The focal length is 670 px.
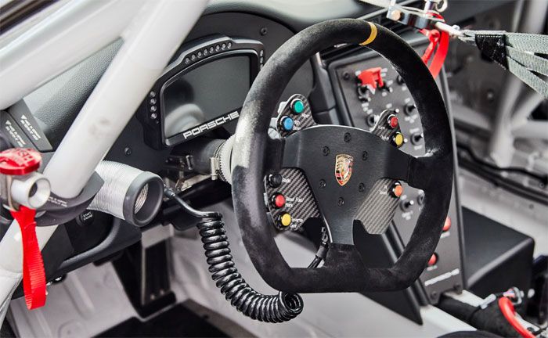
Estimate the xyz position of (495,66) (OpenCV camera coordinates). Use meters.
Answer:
(0.89, -0.41, 2.67)

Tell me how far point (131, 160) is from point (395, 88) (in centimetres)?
72

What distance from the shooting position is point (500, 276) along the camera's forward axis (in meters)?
1.96

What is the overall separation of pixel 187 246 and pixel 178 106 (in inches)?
42.3

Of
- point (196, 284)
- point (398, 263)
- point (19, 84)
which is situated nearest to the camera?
point (19, 84)

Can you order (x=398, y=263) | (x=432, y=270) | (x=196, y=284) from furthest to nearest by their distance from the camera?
(x=196, y=284), (x=432, y=270), (x=398, y=263)

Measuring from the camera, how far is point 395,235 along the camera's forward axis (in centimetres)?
162

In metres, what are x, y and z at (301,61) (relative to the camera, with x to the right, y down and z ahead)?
(0.04, -0.16, 1.02)

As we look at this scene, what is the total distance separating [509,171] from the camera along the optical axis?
8.64 ft

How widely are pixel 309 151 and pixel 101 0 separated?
39 cm

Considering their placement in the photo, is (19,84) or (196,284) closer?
(19,84)

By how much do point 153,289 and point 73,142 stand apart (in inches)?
55.6

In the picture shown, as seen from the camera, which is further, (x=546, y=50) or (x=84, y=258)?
(x=84, y=258)

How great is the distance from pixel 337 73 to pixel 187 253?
1009 millimetres

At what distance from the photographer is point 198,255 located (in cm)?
230

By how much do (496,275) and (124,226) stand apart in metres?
1.12

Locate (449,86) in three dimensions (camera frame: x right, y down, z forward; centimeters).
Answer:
(74, -35, 283)

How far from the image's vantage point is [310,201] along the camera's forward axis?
1.09 m

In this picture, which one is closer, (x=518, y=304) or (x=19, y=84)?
(x=19, y=84)

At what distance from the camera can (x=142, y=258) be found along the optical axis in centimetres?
227

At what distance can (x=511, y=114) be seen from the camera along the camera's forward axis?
2643 millimetres

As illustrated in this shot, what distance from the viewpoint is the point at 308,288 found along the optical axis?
1.06 metres

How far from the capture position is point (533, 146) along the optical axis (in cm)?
265
